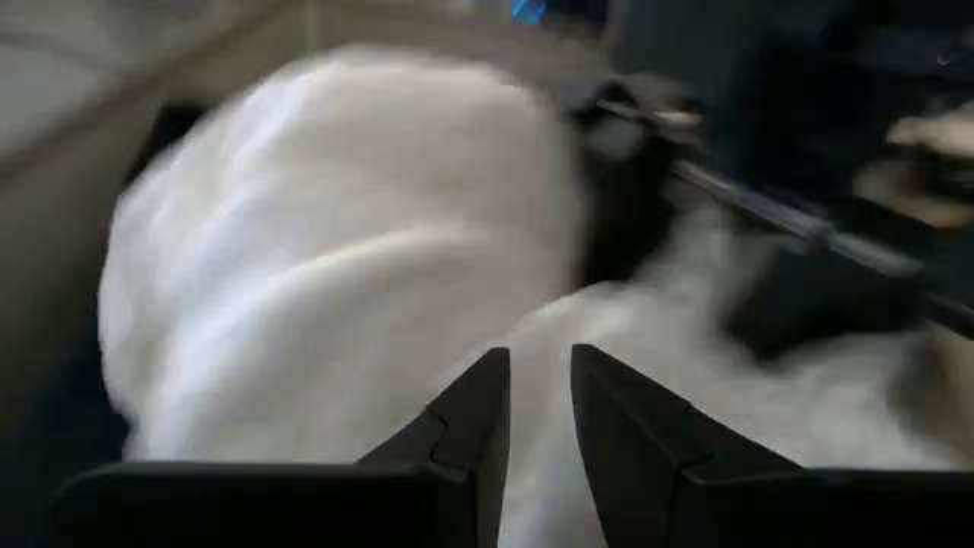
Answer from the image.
Prompt: The white garment at (343,279) is to the right of the end effector, true? (yes/no)
Response: no

Prompt: Project the fingertip-to-white garment at (343,279) vector onto the approach axis: how long is it, in cm?
Response: 2.4 centimeters

